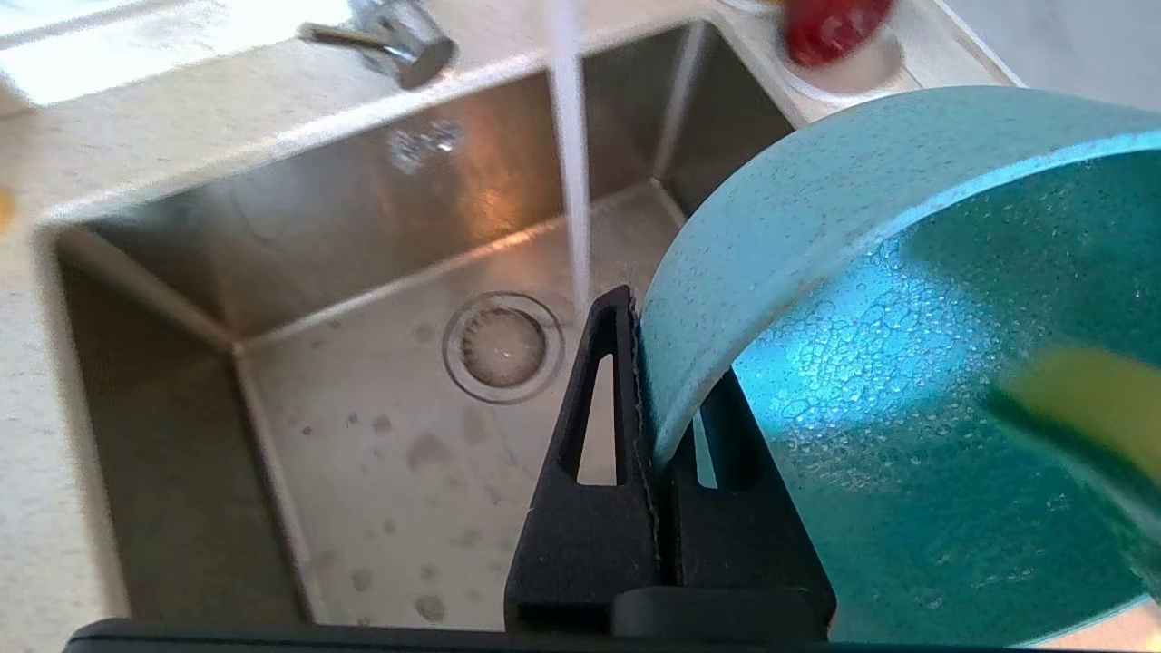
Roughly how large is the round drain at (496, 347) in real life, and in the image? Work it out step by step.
Real size ≈ 11.8 cm
Endpoints: (443, 347), (563, 347)
Size in pixels = 563 - 443 = 120 px
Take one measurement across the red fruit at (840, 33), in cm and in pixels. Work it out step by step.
Real size ≈ 6.2 cm
Endpoints: (785, 33), (873, 33)
Size in pixels = 873 - 785 = 88 px
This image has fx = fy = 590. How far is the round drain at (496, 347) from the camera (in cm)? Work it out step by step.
Depth = focal length · real size / size in pixels = 590 · 11.8 / 120 = 58.0 cm
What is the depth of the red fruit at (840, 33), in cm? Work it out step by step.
Depth = focal length · real size / size in pixels = 590 · 6.2 / 88 = 41.6 cm
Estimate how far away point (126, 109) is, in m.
0.397
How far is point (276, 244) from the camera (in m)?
0.476
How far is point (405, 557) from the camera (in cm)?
50.1
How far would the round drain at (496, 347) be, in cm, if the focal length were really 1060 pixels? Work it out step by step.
Depth = focal length · real size / size in pixels = 1060 · 11.8 / 120 = 104.2 cm
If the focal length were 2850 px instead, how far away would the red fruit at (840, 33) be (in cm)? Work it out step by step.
Depth = focal length · real size / size in pixels = 2850 · 6.2 / 88 = 200.8 cm
